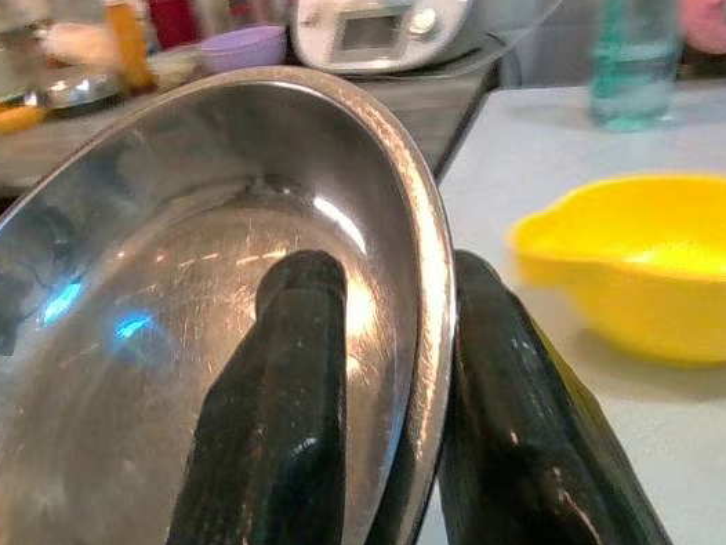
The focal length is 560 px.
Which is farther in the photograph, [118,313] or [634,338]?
[634,338]

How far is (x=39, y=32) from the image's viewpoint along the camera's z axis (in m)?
1.16

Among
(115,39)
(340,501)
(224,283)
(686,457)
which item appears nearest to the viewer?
(340,501)

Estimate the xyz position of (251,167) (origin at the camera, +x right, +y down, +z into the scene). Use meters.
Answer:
(-0.032, -0.030, 0.159)

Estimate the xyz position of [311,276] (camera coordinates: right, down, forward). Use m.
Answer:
(-0.008, 0.001, 0.084)

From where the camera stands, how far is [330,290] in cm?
8.1

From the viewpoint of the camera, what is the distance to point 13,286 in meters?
0.17

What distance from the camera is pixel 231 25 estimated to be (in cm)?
98.4

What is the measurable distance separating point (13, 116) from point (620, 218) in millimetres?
876

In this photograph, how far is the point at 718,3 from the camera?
0.54m

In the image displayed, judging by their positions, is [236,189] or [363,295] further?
[236,189]

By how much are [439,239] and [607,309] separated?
6.42 inches

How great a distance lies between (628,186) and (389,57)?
22.74 inches

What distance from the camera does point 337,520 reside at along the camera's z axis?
0.210 ft

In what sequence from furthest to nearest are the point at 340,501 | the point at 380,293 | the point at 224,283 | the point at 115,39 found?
the point at 115,39 → the point at 224,283 → the point at 380,293 → the point at 340,501

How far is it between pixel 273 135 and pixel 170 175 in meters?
0.04

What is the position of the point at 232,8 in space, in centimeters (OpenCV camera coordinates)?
(-23.1, -46.7, 96.4)

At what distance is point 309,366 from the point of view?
6.6 cm

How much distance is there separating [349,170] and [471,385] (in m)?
0.07

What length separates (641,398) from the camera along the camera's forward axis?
0.724ft

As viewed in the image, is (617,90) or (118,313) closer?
(118,313)

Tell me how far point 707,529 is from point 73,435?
0.19m

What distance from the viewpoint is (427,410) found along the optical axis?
6.8cm
